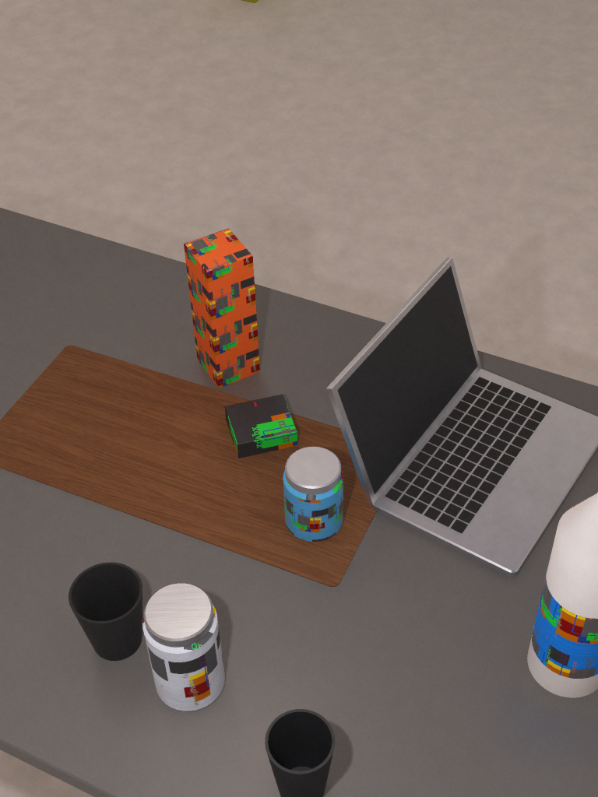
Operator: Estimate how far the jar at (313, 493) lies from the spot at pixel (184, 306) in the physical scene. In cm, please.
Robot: about 52 centimetres
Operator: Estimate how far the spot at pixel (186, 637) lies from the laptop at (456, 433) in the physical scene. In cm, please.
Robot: about 53 centimetres
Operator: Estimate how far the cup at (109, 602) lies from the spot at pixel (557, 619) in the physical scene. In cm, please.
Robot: about 51 centimetres
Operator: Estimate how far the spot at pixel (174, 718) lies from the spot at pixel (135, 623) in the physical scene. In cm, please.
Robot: about 11 centimetres
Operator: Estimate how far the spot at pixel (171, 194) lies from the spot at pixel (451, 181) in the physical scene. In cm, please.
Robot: about 83 centimetres
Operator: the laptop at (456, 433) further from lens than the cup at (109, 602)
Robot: yes
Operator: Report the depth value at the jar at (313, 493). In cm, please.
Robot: about 130 centimetres
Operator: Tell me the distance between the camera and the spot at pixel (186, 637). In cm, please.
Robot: about 111 centimetres
